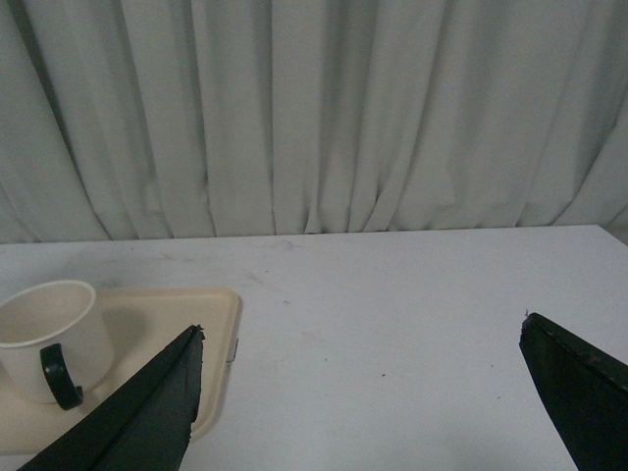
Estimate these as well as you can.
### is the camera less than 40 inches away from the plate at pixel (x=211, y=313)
yep

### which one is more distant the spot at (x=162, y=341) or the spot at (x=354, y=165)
the spot at (x=354, y=165)

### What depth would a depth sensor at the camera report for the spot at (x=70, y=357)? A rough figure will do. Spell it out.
fourteen inches

